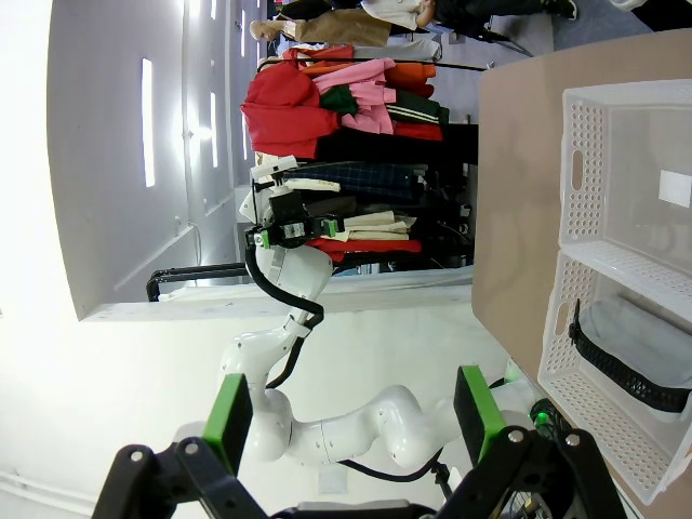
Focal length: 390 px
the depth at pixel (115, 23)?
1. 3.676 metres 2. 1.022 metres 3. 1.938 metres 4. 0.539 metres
3. 1.938 metres
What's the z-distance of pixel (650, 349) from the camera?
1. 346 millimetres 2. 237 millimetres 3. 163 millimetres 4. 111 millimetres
1. 346 millimetres
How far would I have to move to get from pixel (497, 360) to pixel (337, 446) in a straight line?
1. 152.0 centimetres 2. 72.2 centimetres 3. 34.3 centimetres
1. 152.0 centimetres
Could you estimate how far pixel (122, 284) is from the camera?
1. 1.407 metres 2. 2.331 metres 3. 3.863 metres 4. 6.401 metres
2. 2.331 metres
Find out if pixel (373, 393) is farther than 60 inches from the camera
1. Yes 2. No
1. Yes
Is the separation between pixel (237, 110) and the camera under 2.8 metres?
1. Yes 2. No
2. No
